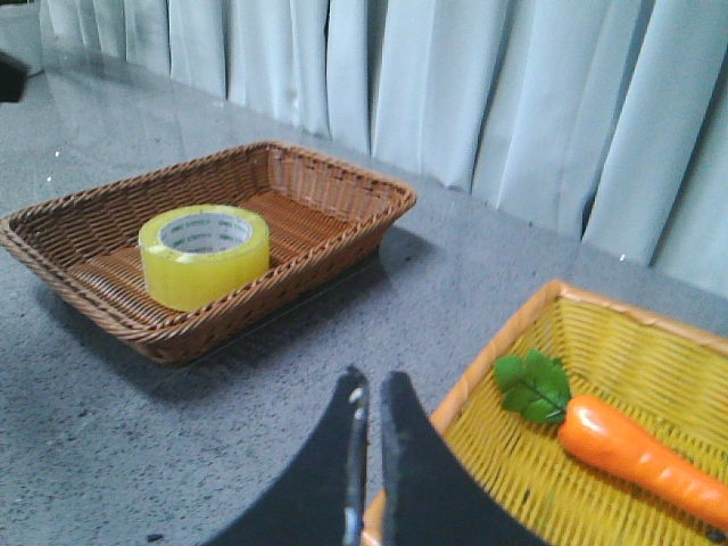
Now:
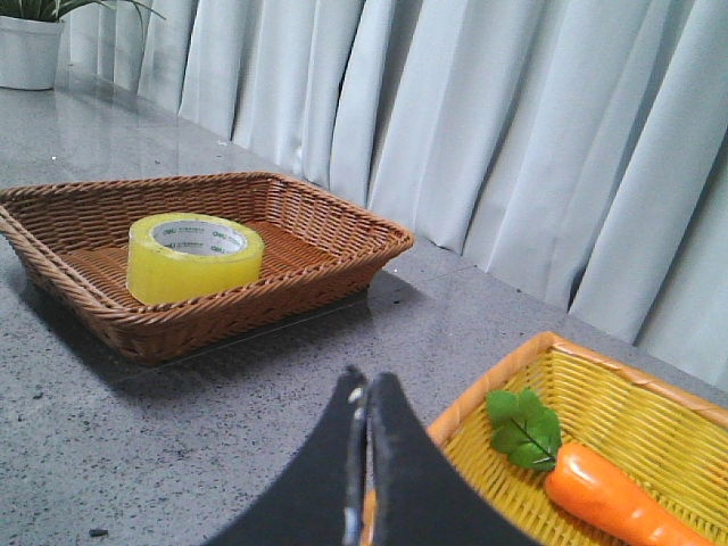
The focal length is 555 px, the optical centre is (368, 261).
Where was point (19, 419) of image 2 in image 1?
[69, 438]
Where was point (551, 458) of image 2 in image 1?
[561, 412]
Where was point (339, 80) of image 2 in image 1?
[324, 23]
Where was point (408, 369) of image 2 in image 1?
[424, 330]
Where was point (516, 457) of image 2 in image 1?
[529, 414]
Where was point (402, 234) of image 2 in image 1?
[404, 192]
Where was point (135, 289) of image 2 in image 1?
[154, 292]
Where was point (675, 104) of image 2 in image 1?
[673, 14]
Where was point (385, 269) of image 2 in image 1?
[394, 225]
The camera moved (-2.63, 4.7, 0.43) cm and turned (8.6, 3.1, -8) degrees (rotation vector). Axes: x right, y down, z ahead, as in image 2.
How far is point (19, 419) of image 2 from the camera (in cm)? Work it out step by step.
Match in image 1: (69, 438)
Lens distortion: small
With the camera's turn undone = (69, 438) rotated by (-8.6, -3.1, 8) degrees = (-20, 492)
Parallax in y = 492 - 419 = 73 px
Pixels from centre = 492 - 261 = 231 px
Depth = (focal length × move down - pixels from centre × move ahead) / parallax = (555 × 4.7 - 231 × 0.43) / 73 = (2608.5 - 99.33) / 73 = 2509.17 / 73 = 34.4 cm
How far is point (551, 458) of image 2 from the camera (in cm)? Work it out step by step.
Match in image 1: (561, 412)
Lens distortion: small
With the camera's turn undone = (561, 412) rotated by (-8.6, -3.1, 8) degrees = (508, 527)
Parallax in y = 527 - 458 = 69 px
Pixels from centre = 527 - 261 = 266 px
Depth = (focal length × move down - pixels from centre × move ahead) / parallax = (555 × 4.7 - 266 × 0.43) / 69 = (2608.5 - 114.38) / 69 = 2494.12 / 69 = 36.1 cm
